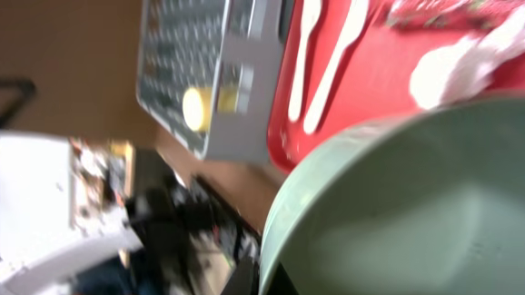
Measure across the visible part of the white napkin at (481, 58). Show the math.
Physical size ≈ 3.5 cm
Edge pixels: (470, 36), (492, 80)
Apparent size = sqrt((492 - 470)^2 + (80 - 36)^2) = 49 px
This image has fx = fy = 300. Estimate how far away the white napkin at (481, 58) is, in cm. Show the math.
Distance from the camera = focal length * physical size / apparent size = 300 * 3.5 / 49 = 21.4 cm
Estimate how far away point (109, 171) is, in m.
2.227
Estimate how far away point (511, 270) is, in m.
0.118
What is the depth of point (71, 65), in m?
0.833
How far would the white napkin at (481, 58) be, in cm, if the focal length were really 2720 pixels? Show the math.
Distance from the camera = focal length * physical size / apparent size = 2720 * 3.5 / 49 = 194.3 cm
